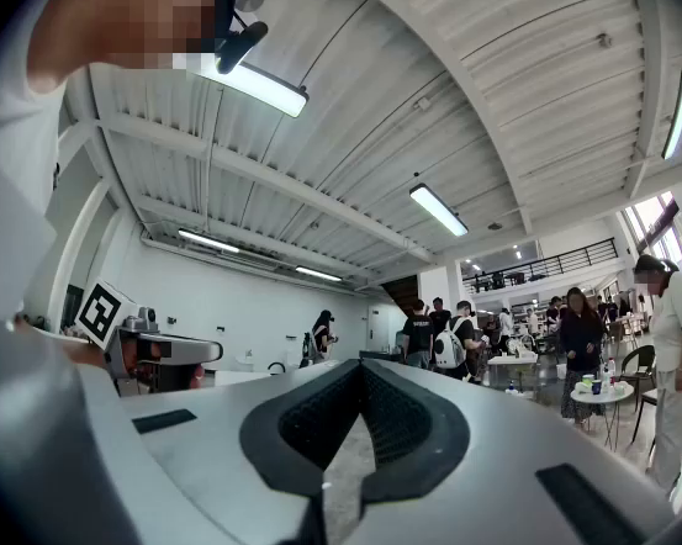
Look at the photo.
Along the viewing direction, how far away is the surface at (x=385, y=225)? Round it. -> 2.8m
the depth at the surface at (x=315, y=231)? Round it. -> 3.2m
how far away is the surface at (x=392, y=316) from the camera in this shot
Round it. -> 5.4m
